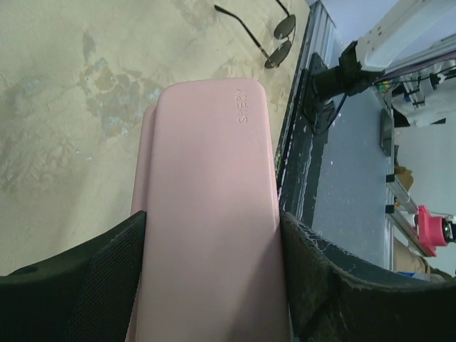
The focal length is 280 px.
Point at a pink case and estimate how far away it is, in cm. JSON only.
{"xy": [212, 284], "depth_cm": 13.0}
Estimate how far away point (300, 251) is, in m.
0.107
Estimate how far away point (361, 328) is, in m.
0.063
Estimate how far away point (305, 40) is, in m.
0.683
